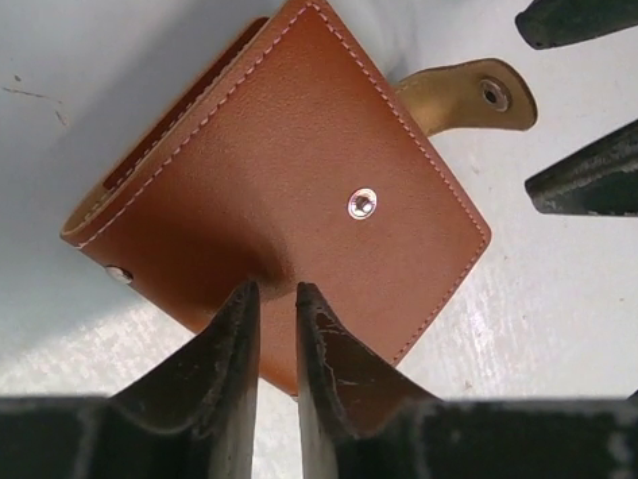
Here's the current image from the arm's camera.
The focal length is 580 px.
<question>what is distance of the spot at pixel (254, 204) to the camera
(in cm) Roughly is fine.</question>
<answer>Estimated at 14cm.</answer>
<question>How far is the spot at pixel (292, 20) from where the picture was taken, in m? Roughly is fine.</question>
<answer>0.13m from the camera.</answer>
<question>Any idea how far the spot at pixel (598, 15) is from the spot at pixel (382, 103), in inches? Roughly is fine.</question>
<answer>roughly 2in</answer>
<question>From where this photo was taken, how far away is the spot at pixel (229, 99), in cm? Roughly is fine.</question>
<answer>Estimated at 13cm.</answer>
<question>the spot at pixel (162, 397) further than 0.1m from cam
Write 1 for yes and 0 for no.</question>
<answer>0</answer>
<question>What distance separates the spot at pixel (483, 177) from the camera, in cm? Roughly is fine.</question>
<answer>Maybe 20cm.</answer>
